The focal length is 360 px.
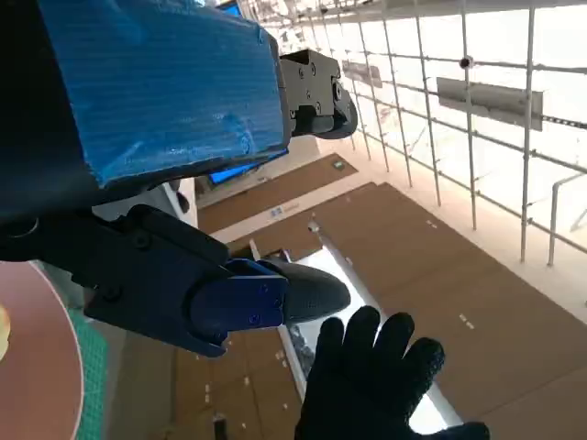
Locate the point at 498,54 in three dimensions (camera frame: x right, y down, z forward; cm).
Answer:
(150.3, -122.5, 259.9)

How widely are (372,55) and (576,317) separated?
315.0cm

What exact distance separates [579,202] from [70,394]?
10.114 feet

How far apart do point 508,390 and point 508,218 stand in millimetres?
1707

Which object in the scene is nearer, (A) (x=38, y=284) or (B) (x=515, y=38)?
(A) (x=38, y=284)

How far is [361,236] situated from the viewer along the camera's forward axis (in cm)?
314.9

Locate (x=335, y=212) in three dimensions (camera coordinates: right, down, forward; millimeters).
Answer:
(421, -99, 3557)

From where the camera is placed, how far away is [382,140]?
428.8 cm

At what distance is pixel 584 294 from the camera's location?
235.4cm

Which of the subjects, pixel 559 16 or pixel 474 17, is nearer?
pixel 559 16

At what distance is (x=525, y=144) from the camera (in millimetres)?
2637

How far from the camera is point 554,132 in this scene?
243.9 centimetres

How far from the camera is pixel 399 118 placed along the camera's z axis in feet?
12.712

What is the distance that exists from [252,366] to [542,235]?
2.448 m

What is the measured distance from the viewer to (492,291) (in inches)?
91.23

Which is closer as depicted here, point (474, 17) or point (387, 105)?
point (474, 17)

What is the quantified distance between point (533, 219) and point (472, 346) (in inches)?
53.52

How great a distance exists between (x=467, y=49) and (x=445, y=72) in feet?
1.034

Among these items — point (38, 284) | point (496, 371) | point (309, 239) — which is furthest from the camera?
point (309, 239)

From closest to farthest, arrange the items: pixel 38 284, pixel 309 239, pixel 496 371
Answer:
pixel 38 284
pixel 496 371
pixel 309 239

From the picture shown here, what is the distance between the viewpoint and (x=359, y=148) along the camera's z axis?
4721mm

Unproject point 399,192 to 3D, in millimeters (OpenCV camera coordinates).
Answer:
(1056, -299, 3553)

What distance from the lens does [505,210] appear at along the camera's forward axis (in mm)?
3017
